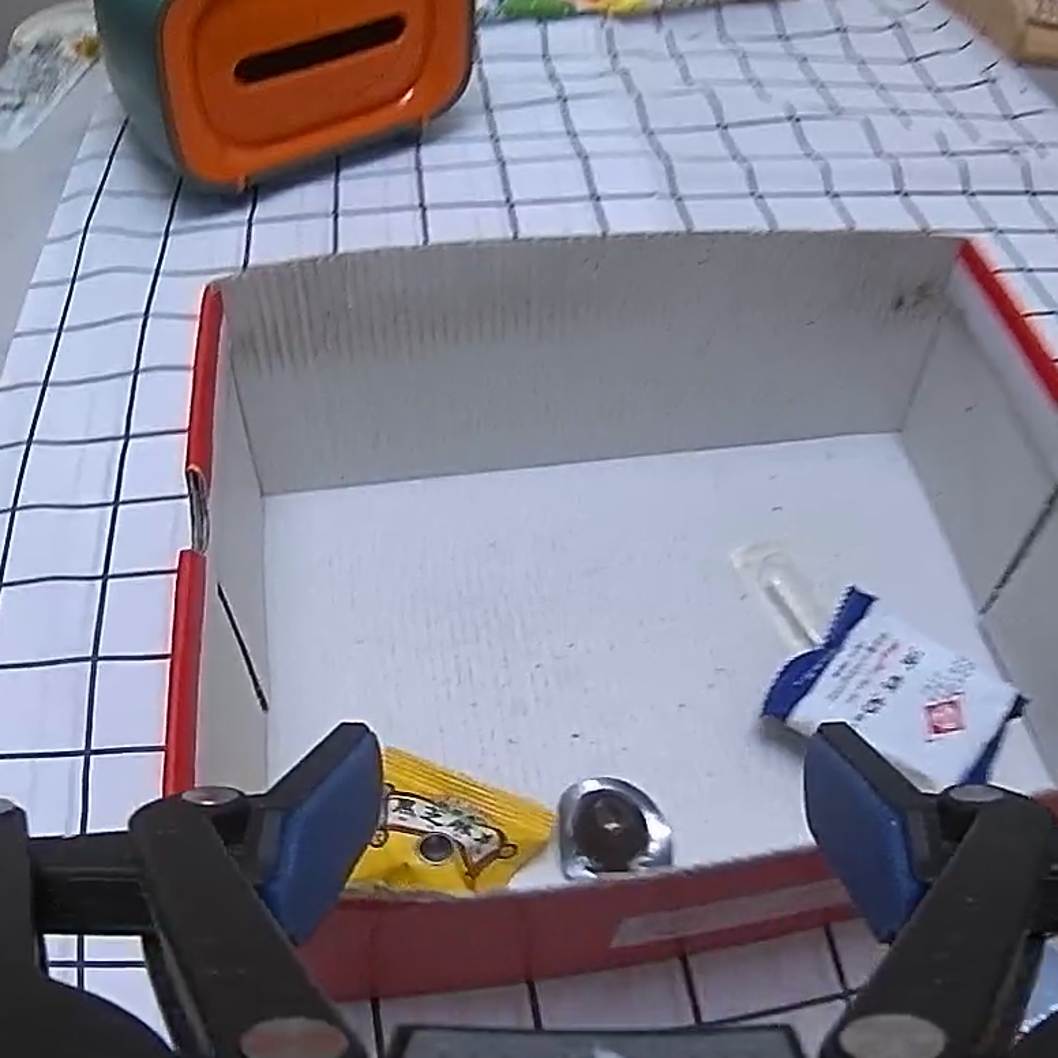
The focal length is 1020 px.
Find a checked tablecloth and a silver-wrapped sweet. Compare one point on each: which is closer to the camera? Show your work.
Checked tablecloth: at (739, 137), depth: about 60.9 cm
Silver-wrapped sweet: at (611, 826), depth: about 31.3 cm
Depths: 31.3 < 60.9
Closer: silver-wrapped sweet
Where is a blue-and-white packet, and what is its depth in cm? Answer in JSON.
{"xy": [890, 686], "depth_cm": 32.8}
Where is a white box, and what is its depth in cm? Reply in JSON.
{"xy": [577, 355], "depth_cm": 38.0}
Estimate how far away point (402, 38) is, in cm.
52.6
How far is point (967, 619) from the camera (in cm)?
38.2
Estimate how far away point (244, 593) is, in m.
0.321
